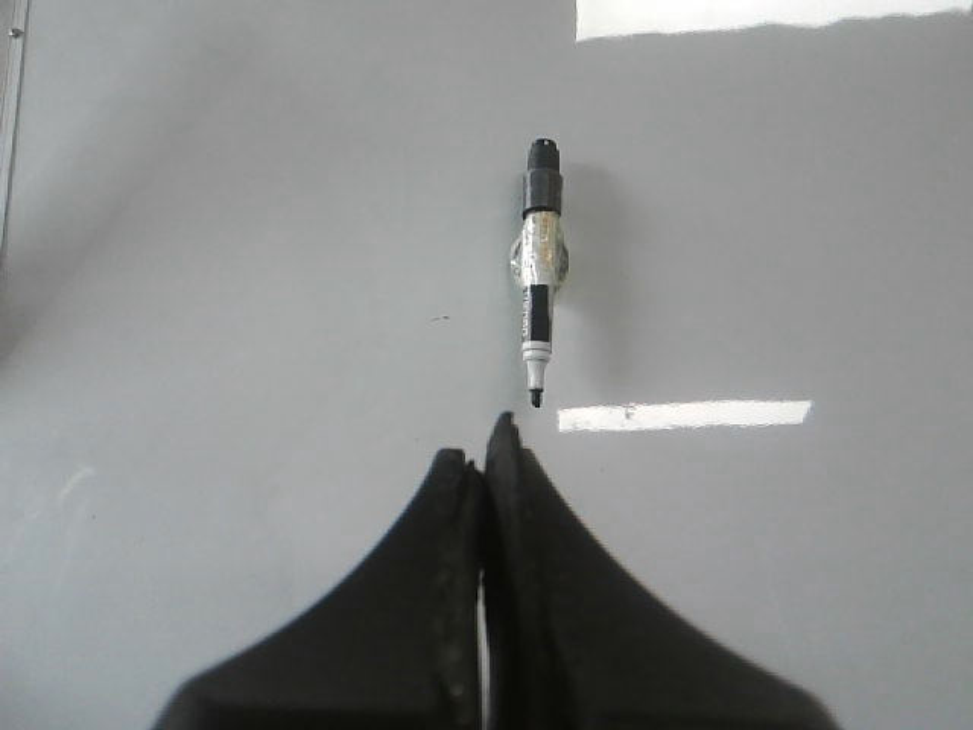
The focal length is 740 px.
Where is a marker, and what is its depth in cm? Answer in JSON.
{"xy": [538, 254], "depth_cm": 36.3}
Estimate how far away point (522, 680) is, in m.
0.077
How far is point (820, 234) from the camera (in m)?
0.384
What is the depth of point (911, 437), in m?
0.360
